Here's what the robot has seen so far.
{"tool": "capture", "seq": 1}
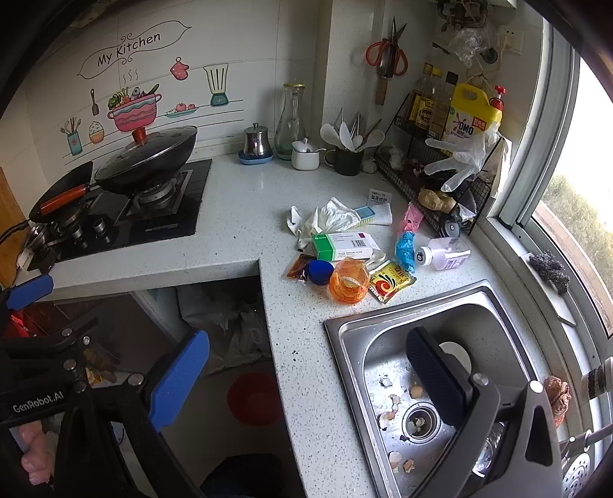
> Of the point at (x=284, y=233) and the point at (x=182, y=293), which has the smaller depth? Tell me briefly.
Going with the point at (x=284, y=233).
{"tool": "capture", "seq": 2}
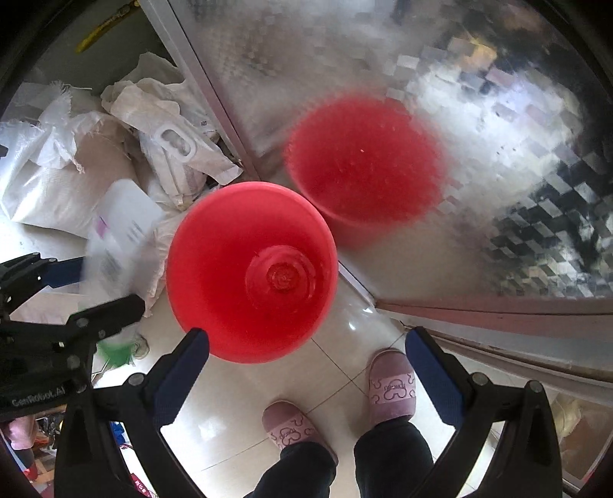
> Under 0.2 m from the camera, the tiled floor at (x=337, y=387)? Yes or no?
No.
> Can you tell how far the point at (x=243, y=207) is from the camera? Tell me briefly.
Somewhere near 0.302 m.
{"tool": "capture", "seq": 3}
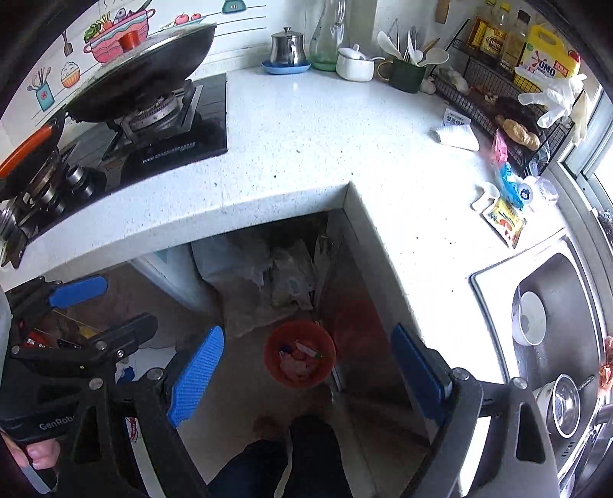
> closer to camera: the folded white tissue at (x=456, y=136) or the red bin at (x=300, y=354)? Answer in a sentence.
I'd say the folded white tissue.
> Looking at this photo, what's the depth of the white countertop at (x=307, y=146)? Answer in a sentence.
The camera is 0.285 m from the white countertop at (x=307, y=146).
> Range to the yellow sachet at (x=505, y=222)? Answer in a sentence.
I'd say 0.237 m.
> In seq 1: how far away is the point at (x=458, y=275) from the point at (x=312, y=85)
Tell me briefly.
Close to 0.746 m.
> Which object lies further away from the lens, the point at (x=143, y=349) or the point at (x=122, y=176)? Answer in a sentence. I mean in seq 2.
The point at (x=143, y=349) is the more distant one.
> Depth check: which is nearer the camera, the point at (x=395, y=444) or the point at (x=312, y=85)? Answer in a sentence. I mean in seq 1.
The point at (x=395, y=444) is the nearer one.
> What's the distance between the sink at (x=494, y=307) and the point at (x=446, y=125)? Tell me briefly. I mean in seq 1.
0.450 m
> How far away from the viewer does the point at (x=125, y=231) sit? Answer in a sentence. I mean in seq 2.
I'd estimate 0.110 m.
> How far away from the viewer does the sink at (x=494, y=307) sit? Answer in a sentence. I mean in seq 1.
I'd estimate 0.380 m.
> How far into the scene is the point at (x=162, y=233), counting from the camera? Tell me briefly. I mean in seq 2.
Roughly 0.367 m from the viewpoint.
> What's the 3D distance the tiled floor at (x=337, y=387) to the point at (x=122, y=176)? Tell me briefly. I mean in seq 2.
0.587 m
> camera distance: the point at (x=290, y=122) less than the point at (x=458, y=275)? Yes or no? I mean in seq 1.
No.
